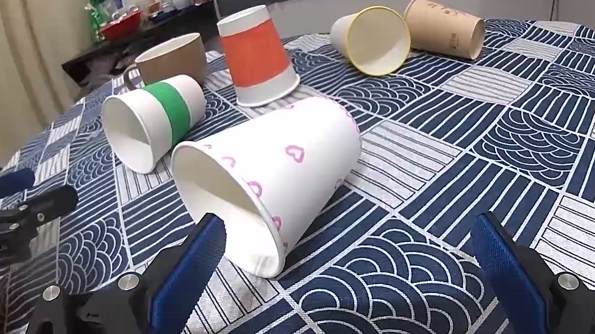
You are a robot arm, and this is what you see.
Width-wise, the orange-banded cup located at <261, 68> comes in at 60 mm.
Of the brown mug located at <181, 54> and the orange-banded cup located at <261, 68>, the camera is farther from the brown mug.
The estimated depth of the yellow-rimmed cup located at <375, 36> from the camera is 327 mm.
